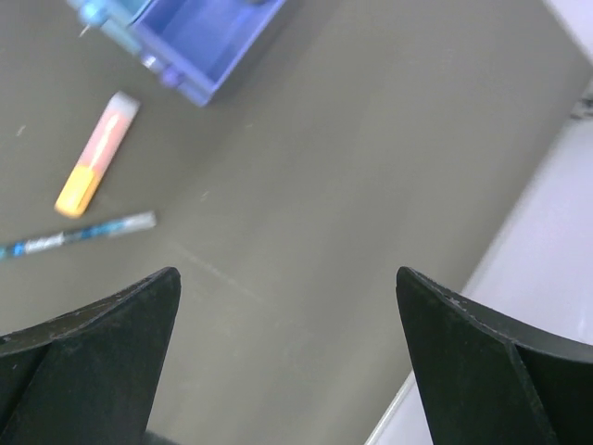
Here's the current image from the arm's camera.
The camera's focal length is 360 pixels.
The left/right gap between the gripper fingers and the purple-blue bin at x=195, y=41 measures 0.094 m to the left.
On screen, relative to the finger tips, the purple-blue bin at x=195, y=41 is higher.
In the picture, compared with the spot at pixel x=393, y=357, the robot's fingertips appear higher.
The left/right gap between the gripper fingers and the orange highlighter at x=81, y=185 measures 0.190 m to the left.
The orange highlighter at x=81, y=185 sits 0.325 m from the camera.
